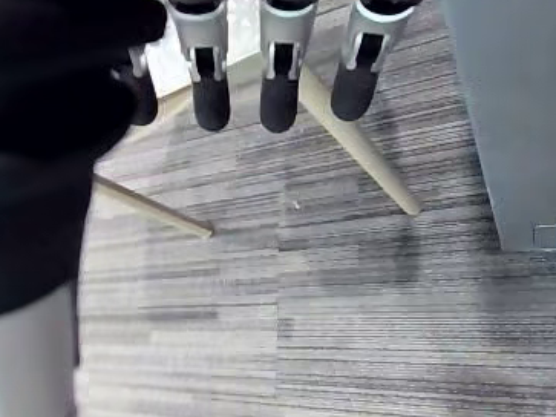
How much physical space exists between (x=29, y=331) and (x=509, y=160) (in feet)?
0.91

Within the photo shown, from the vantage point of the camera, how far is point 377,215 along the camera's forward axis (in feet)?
1.97

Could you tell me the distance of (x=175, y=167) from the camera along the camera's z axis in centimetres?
78.3

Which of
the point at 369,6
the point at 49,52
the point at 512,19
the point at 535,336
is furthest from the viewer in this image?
the point at 535,336

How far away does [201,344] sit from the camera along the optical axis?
0.68 m

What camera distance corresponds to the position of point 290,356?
60.9 cm

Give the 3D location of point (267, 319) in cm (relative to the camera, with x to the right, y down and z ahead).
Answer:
(-1.5, 15.0, 63.7)

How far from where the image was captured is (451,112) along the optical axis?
59.2 cm

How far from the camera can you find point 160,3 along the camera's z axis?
0.231ft

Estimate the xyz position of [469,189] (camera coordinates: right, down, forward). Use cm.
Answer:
(22.2, -2.2, 56.0)

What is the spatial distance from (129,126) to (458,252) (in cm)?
53.2

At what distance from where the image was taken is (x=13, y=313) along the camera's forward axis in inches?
2.48

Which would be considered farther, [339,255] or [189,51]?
[339,255]

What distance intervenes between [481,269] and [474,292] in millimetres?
27

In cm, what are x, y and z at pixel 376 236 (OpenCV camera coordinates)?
(12.2, 3.6, 59.5)

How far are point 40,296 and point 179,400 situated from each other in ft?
2.22

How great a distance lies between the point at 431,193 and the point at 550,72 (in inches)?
15.24

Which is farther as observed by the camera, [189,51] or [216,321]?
[216,321]

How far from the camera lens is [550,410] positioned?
47.6 centimetres

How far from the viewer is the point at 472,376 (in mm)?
512

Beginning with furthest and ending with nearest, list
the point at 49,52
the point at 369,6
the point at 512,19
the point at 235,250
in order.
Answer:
the point at 235,250 → the point at 512,19 → the point at 369,6 → the point at 49,52

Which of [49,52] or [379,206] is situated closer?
[49,52]
